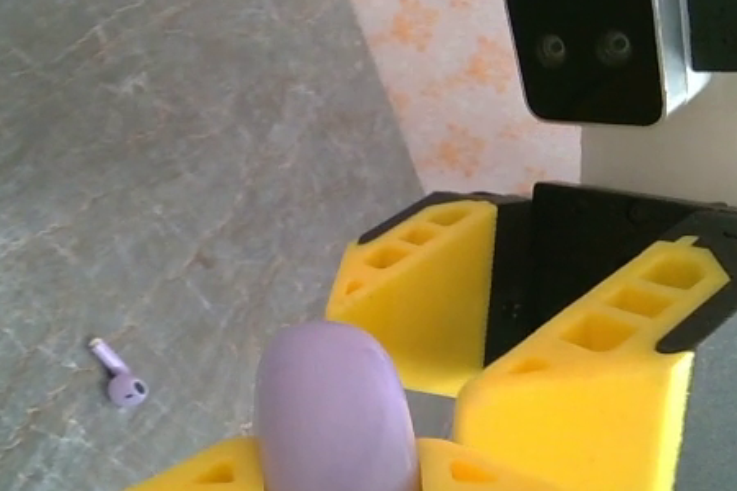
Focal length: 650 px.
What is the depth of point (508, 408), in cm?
10.9
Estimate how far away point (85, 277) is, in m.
0.281
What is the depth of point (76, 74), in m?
0.308
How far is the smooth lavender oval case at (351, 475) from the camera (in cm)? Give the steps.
Real size ≈ 1.8 cm
Endpoints: (264, 481), (418, 471)
Apparent size = √((418 − 264)² + (481 − 471)²) = 154 px
Depth = focal length × real size / apparent size = 650 × 1.8 / 154 = 7.6 cm
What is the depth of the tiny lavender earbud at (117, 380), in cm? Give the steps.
Real size ≈ 3.1 cm
Endpoints: (90, 350), (138, 404)
Apparent size = √((138 − 90)² + (404 − 350)²) = 72 px
Depth = focal length × real size / apparent size = 650 × 3.1 / 72 = 28.0 cm
